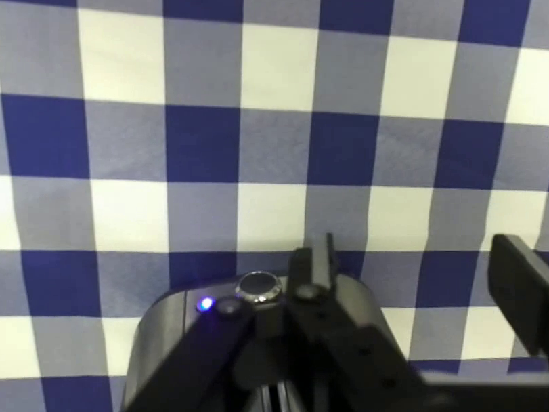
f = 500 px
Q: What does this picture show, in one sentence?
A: It shows black gripper parts in front of a rounded metallic grey object on a blue-and-white checked cloth.
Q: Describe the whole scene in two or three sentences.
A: A checked cloth in navy, greyish blue and white fills the background. At the bottom is a rounded silver-grey object with a shiny round button or knob and a small lit indicator. Dark, blurry gripper parts cover much of the lower part of the view.
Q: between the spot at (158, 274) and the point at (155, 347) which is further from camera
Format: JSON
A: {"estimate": "spot at (158, 274)"}
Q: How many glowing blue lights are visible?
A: There is one glowing blue light.
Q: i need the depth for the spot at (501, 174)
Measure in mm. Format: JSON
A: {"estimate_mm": 305}
